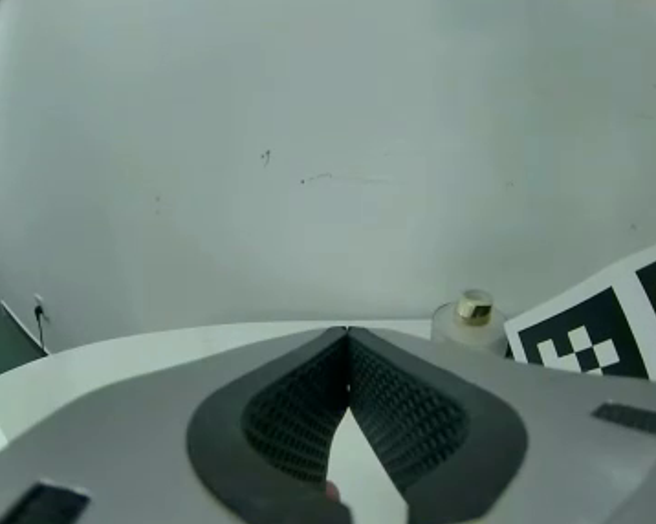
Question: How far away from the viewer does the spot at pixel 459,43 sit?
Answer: approx. 23.4 cm

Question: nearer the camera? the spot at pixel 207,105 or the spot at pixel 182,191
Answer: the spot at pixel 207,105

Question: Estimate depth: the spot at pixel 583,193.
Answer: approx. 25.1 cm

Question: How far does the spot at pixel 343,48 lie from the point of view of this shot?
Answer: approx. 27.7 cm

